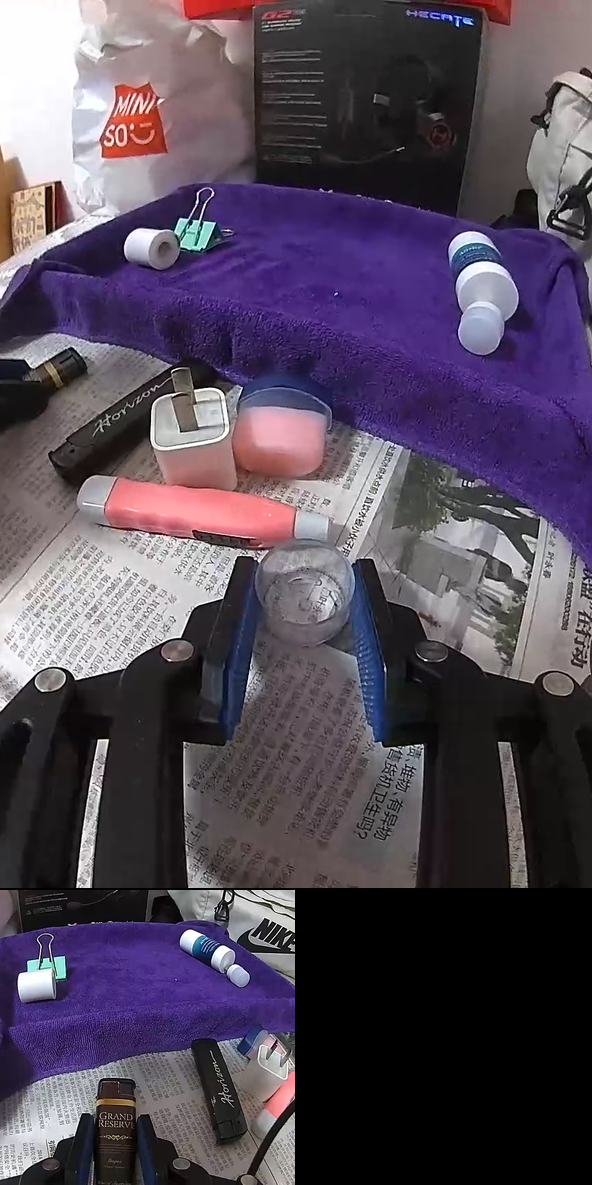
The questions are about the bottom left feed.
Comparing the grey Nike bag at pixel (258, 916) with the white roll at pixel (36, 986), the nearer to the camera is the white roll.
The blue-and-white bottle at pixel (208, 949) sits 273 mm from the camera.
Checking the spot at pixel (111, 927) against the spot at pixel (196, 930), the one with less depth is the spot at pixel (111, 927).
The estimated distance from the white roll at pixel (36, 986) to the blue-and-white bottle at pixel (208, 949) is 213 mm.
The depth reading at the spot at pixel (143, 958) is 276 mm.
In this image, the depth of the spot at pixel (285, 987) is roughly 237 mm.
